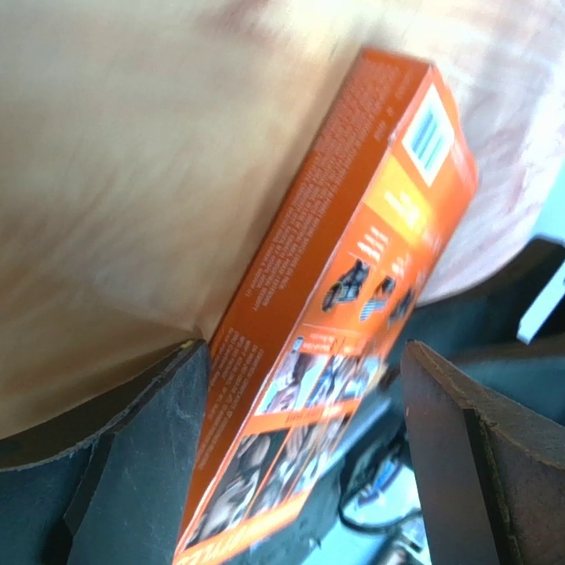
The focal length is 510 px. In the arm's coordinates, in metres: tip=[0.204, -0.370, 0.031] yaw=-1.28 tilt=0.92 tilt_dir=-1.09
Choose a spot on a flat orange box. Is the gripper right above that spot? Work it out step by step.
Flat orange box: pixel (351, 271)
Spot straight below the gripper: (297, 349)
Gap right in the picture ≈ 0.024 m
Gap up in the picture ≈ 0.015 m
Picture right, in the arm's axes = (cos(yaw), sin(yaw)) = (cos(-1.28), sin(-1.28)) = (0.287, -0.958)
Picture up, in the arm's axes = (-sin(yaw), cos(yaw)) = (0.958, 0.287)
Move = gap right · picture right + gap up · picture up = 0.024 · (0.287, -0.958) + 0.015 · (0.958, 0.287) = (0.021, -0.019) m
Target = tip + move = (0.204, -0.370) + (0.021, -0.019) = (0.225, -0.389) m
Distance to move = √(0.021² + (-0.019)²) = 0.028 m
Lined up (within 0.02 m)? 0.028 ≥ 0.02, so no
